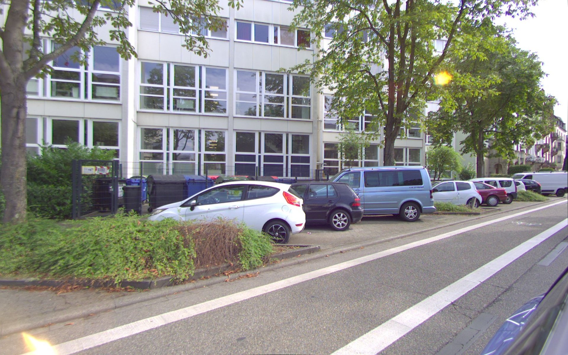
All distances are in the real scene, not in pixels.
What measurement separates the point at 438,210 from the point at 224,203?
996 centimetres

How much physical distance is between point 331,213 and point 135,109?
1321 centimetres

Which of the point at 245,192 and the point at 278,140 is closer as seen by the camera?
the point at 245,192

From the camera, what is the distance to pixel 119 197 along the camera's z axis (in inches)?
397

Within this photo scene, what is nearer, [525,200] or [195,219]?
[195,219]

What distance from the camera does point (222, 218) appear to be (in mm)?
6643

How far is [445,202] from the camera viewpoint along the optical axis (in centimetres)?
1327

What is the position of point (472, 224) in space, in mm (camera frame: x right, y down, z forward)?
(6400, 1599, 9759)

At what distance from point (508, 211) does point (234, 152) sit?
1445 centimetres

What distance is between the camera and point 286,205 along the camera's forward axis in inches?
261

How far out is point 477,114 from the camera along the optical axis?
1908 centimetres

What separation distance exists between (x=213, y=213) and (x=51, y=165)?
269 inches

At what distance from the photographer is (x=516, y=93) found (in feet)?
64.4

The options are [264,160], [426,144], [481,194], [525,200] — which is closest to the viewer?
[481,194]

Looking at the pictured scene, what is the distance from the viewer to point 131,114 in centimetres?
1574

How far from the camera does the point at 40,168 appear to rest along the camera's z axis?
370 inches

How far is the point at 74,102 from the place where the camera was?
1461 cm

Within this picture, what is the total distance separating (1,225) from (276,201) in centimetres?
503

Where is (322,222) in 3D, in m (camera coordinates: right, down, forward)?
(1.28, 1.38, 8.80)

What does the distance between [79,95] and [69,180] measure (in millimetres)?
7487

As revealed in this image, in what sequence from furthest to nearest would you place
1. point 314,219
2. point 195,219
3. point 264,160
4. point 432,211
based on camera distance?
point 264,160
point 432,211
point 314,219
point 195,219

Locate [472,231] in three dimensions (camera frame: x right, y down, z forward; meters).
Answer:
(5.49, 1.58, 8.40)
